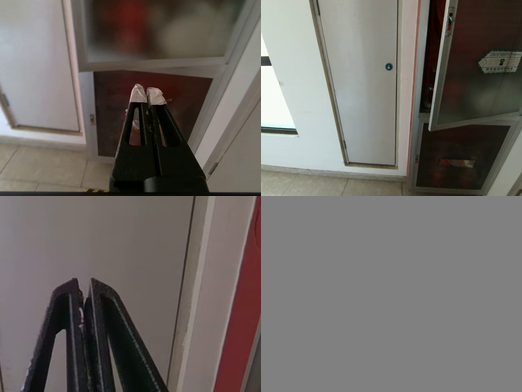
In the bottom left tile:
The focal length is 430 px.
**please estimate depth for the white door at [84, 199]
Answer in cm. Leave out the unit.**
103.1

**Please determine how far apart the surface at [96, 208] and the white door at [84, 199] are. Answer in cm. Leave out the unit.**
3.5

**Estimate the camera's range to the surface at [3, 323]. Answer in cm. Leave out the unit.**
119.6

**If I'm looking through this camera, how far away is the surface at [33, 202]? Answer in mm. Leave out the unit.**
1021

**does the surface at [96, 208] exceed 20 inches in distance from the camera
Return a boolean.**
True

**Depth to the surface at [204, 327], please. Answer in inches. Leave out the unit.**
47.5

